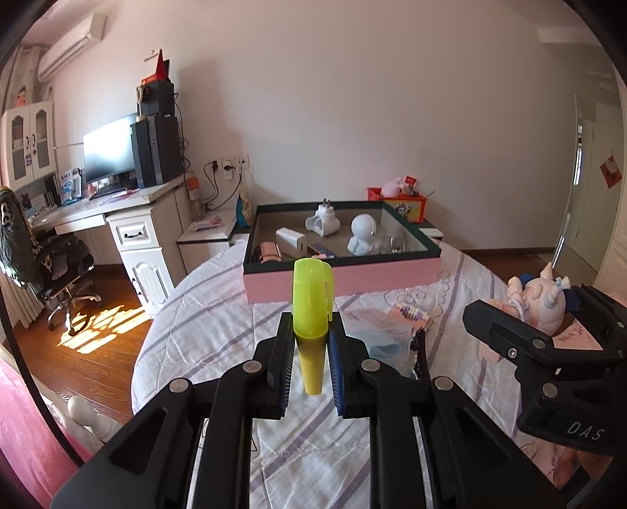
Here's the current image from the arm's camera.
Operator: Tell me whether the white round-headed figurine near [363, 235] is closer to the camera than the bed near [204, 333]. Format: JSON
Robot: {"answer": false}
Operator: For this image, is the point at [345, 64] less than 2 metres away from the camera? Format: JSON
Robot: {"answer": true}
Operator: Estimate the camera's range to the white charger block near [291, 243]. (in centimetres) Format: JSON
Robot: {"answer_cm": 39.1}
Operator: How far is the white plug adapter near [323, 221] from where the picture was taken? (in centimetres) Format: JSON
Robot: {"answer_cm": 46.0}
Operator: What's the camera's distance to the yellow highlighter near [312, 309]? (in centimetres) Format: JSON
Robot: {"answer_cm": 10.0}
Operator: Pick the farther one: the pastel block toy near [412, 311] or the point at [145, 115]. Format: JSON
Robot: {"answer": "point at [145, 115]"}
